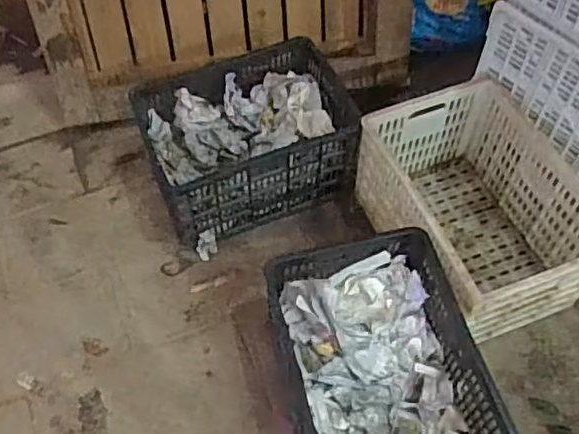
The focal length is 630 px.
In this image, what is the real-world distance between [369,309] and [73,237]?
30.77 inches

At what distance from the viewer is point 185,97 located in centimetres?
152.1

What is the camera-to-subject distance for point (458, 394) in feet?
4.255

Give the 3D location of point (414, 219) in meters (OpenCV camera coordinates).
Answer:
(0.270, 0.005, 1.372)

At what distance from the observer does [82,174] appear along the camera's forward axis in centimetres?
169.2

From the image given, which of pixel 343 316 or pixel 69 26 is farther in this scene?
pixel 69 26

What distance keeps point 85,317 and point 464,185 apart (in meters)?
1.025

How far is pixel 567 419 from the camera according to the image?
1380 millimetres

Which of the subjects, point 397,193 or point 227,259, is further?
point 227,259

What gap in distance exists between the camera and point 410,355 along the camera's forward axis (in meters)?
1.333

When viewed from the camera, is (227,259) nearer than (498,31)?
No

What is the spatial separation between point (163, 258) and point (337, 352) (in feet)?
1.726

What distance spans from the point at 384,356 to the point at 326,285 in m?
0.191

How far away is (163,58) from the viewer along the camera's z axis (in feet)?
5.786

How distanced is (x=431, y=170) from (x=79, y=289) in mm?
972

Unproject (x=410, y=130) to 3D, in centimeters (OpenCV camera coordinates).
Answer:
(29.2, -20.9, 153.3)

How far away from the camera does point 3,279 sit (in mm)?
1528

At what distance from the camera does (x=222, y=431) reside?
4.453ft

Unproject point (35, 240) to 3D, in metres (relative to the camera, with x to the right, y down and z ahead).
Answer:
(-0.658, 0.061, 1.587)

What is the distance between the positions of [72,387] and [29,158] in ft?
2.232

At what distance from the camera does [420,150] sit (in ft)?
5.371
